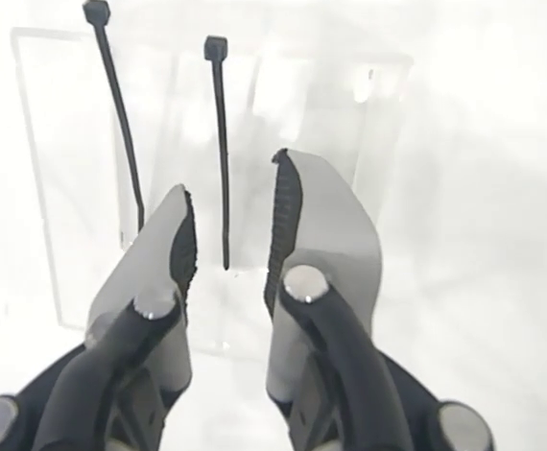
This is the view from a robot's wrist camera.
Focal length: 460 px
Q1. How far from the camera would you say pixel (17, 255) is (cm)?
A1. 18.0 cm

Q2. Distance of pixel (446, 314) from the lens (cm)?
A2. 16.3 cm

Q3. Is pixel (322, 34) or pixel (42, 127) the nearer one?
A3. pixel (322, 34)

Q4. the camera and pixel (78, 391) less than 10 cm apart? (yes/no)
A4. yes

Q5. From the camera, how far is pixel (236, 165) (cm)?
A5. 14.6 cm

